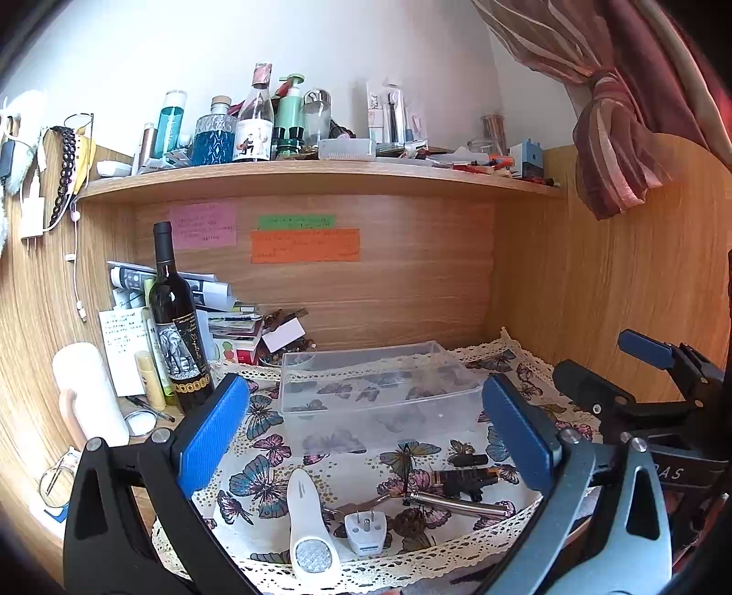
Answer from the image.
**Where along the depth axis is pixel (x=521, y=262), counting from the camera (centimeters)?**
51.4

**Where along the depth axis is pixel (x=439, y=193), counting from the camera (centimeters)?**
48.1

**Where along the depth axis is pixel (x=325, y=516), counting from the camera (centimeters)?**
21.5

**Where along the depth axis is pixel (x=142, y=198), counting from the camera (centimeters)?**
34.0

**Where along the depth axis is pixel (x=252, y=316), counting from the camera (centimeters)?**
43.1

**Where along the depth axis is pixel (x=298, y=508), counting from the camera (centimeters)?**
20.4

